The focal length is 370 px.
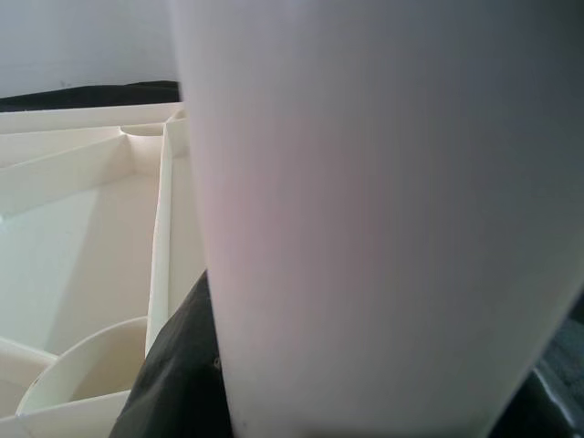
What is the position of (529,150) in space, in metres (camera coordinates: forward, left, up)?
(0.046, -0.030, 0.008)

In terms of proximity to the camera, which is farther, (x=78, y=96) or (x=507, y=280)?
(x=78, y=96)

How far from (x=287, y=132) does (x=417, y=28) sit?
0.02m

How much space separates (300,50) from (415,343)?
0.143 ft

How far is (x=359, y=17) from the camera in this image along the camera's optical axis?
42 mm

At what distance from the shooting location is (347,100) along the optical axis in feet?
0.14

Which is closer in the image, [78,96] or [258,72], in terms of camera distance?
[258,72]

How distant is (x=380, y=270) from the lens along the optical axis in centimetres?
5.0

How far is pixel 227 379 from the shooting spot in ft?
0.20

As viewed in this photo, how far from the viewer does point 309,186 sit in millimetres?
49

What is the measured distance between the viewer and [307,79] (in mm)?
45

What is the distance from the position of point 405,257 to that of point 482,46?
1.07 inches

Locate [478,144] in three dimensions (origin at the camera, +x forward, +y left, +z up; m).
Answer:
(0.046, -0.023, 0.009)

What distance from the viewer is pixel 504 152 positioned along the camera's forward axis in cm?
4.6

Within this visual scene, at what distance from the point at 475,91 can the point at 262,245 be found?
34 mm

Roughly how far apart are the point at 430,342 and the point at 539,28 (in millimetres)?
43

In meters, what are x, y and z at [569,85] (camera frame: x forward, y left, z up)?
(0.044, -0.033, 0.016)

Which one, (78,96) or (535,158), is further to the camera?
(78,96)

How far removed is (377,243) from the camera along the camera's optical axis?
0.05m

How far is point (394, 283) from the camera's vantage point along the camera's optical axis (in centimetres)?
5.1

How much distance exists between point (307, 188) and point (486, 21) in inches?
1.11
